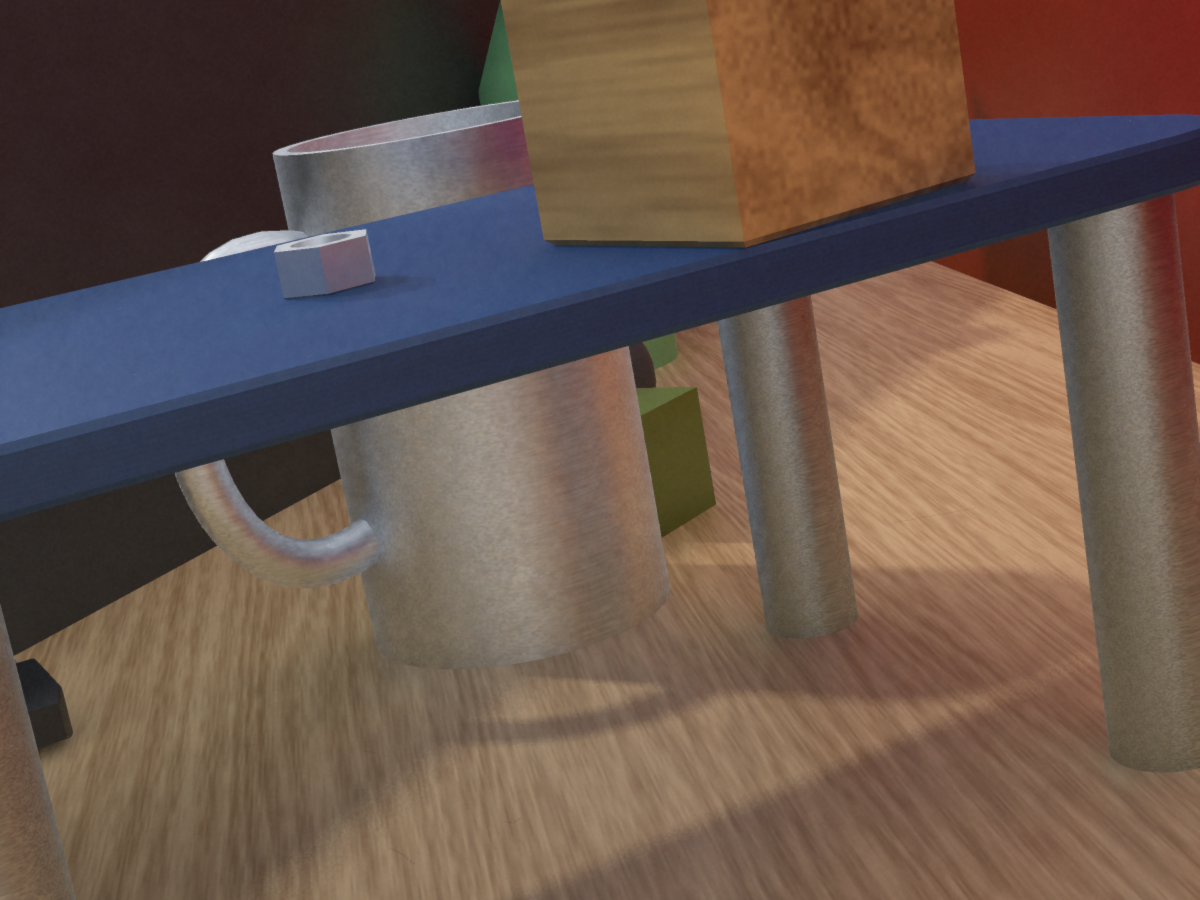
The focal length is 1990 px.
- Say the depth of the nut located at (325, 264). A rough figure will do.
- Around 27 centimetres.
- How far off is the point at (271, 27) from whoever took this picture? A rough figure will do.
- About 57 centimetres from the camera.
- When you look at this picture and think about how far things are from the camera, which would you say is nearer, the point at (571, 383) or the point at (983, 760)?
- The point at (983, 760) is the nearer one.
- distance from the nut located at (325, 264) to the point at (868, 524)? A rough figure will do.
- Straight line: 21 centimetres.
- Which has the larger distance to the camera, the point at (10, 726) or the point at (816, 397)?
- Farther: the point at (816, 397)
- Distance of the point at (546, 520) from the lens? A rough figure will do.
- I'd estimate 40 centimetres.
- Give me the direct distance from the point at (546, 520) to the point at (571, 383). A rough figure will do.
- 3 centimetres
- Say the depth of the point at (868, 524). A rough figure will do.
- It's about 45 centimetres away.
